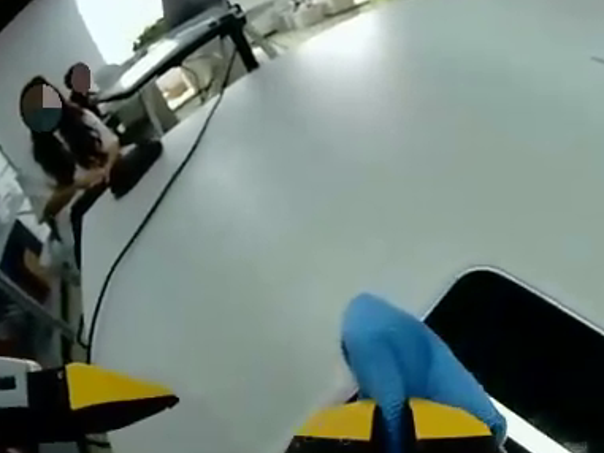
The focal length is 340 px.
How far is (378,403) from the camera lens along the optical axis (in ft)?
0.32

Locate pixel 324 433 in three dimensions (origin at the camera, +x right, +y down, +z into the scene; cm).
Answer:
(0.4, 5.7, 8.1)

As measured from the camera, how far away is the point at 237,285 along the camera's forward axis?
21.2 cm

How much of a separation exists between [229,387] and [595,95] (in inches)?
14.18

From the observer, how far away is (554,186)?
6.24 inches

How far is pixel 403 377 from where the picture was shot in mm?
105

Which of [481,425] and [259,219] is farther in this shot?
[259,219]

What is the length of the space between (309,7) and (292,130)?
14.637 feet

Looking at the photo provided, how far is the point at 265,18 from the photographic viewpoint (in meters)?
4.00

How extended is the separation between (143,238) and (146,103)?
1954 mm

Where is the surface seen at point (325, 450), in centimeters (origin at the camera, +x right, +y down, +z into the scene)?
(0.3, 5.7, 7.2)

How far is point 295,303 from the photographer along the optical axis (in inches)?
7.26

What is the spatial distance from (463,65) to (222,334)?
0.33 meters

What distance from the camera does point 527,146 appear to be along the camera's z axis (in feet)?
0.61

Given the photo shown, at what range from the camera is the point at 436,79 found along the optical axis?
28.6cm

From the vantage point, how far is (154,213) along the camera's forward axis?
0.34 metres

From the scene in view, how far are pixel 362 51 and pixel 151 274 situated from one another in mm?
371

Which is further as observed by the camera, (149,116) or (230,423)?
(149,116)

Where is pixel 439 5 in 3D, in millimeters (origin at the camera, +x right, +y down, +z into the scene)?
(223, -416, 480)

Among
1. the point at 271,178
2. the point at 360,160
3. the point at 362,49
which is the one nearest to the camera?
the point at 360,160

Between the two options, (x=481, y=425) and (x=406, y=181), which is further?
(x=406, y=181)

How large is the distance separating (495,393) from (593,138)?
0.20 m

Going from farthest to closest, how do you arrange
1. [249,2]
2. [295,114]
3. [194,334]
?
[249,2] → [295,114] → [194,334]
